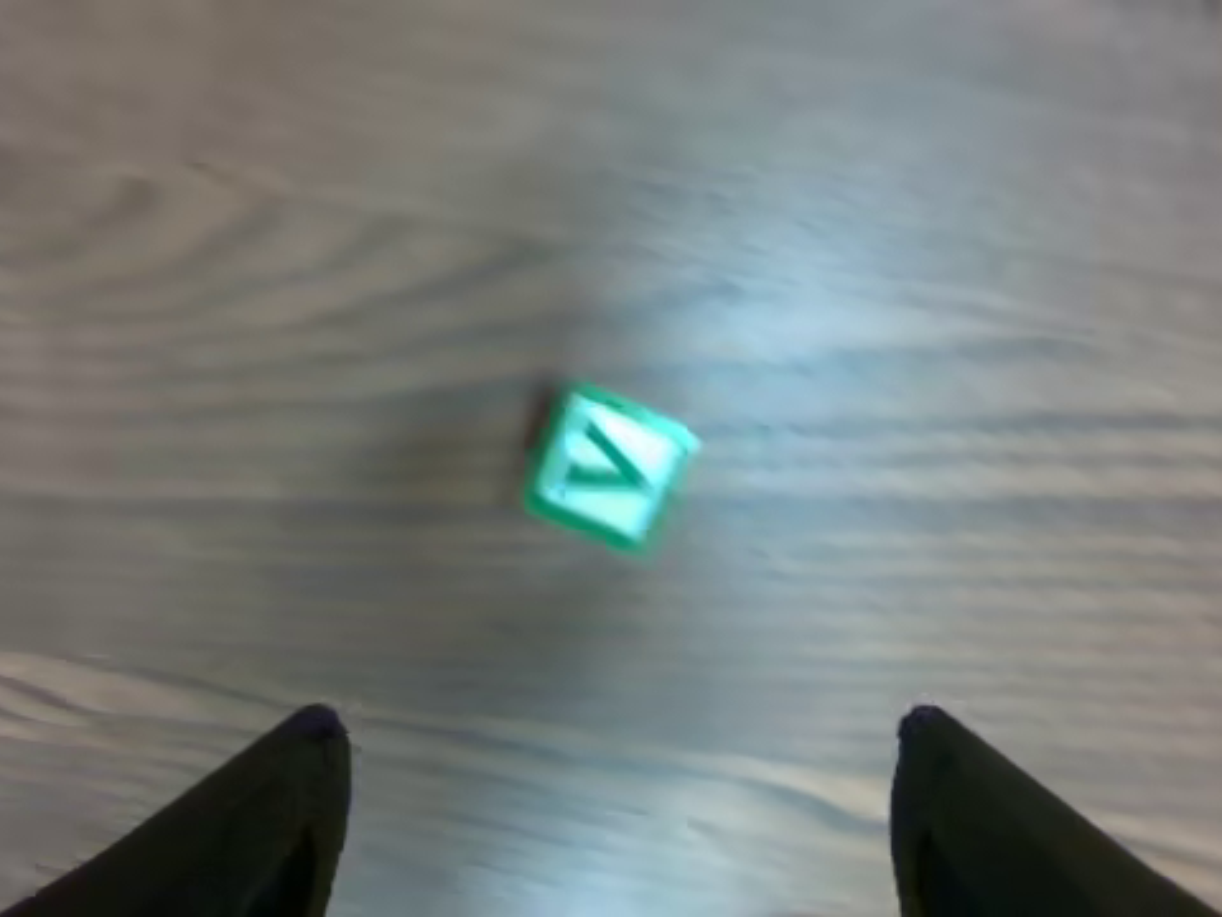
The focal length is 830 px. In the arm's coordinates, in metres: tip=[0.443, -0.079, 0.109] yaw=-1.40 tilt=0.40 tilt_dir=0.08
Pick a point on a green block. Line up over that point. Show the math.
Green block: pixel (612, 469)
Where the gripper would land: (587, 569)
Gap right in the picture: about 0.005 m
Gap up in the picture: about 0.027 m
Picture right, in the arm's axes = (cos(yaw), sin(yaw)) = (cos(-1.40), sin(-1.40)) = (0.170, -0.985)
Picture up, in the arm's axes = (-sin(yaw), cos(yaw)) = (0.985, 0.170)
Move = gap right * picture right + gap up * picture up = 0.005 * (0.170, -0.985) + 0.027 * (0.985, 0.170) = (0.027, 0.000) m
Target = tip + move = (0.443, -0.079) + (0.027, 0.000) = (0.470, -0.079) m
Distance to move = sqrt(0.027^2 + 0.000^2) = 0.027 m
Lined up before moving (within 0.02 m)? 0.027 >= 0.02, so no
